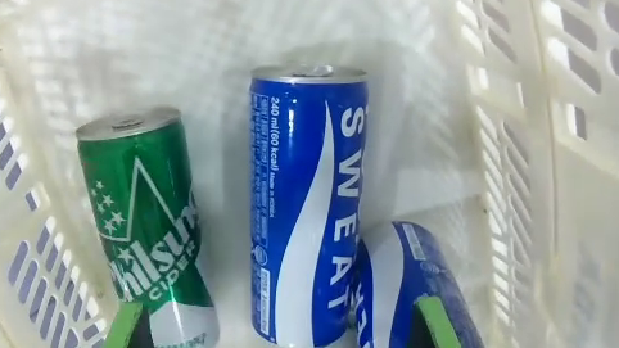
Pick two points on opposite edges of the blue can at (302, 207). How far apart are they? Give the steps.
Physical size: about 4.7 cm
Edges: (250, 207), (358, 209)
Size in the image = sqrt((358 - 250)^2 + (209 - 207)^2) = 108 px
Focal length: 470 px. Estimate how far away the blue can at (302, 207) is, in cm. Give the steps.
Depth = focal length * physical size / size in the image = 470 * 4.7 / 108 = 20.5 cm
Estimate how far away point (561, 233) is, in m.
0.136
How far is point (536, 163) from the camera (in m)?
0.149
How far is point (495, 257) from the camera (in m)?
0.229
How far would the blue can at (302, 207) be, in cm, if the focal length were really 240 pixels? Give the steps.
Depth = focal length * physical size / size in the image = 240 * 4.7 / 108 = 10.4 cm
